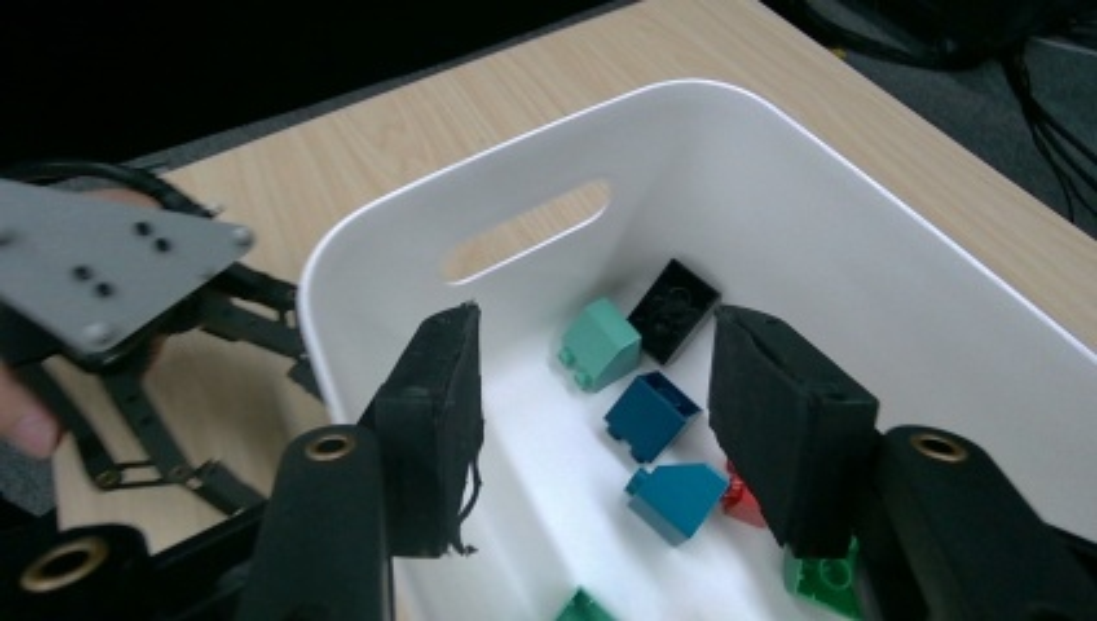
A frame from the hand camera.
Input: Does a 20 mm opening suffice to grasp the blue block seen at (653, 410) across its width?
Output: No
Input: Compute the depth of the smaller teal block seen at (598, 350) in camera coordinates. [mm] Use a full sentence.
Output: The smaller teal block seen at (598, 350) is at a depth of 287 mm.
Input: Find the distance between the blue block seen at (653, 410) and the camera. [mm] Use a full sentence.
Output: The blue block seen at (653, 410) has a depth from the camera of 267 mm.
